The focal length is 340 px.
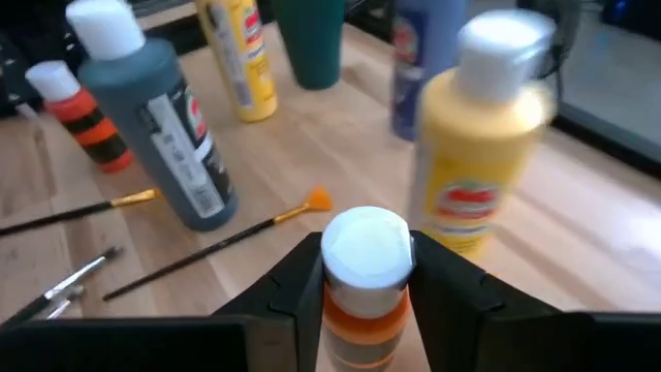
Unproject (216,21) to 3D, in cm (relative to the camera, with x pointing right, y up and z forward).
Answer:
(-10.1, 13.7, 27.7)

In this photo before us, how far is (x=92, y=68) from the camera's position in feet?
0.560

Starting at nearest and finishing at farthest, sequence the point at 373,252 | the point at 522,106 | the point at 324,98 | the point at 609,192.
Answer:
the point at 373,252 → the point at 522,106 → the point at 609,192 → the point at 324,98

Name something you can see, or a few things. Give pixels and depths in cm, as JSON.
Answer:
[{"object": "orange bottle", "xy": [364, 309], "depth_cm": 9.7}]

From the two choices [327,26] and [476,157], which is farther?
[327,26]

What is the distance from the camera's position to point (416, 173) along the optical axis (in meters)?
0.164

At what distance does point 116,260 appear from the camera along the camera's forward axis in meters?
0.256

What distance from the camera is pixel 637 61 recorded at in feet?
6.142

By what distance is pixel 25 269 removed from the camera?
0.840 ft

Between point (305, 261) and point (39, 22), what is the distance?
0.485m

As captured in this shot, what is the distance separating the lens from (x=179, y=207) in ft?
0.810

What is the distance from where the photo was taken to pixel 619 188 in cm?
26.7

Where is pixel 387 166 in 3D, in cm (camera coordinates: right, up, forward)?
(4.6, 1.7, 30.2)

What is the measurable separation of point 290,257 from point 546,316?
56mm

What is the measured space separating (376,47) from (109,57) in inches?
13.71

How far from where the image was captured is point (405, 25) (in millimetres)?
246

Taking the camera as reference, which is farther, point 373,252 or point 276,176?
point 276,176
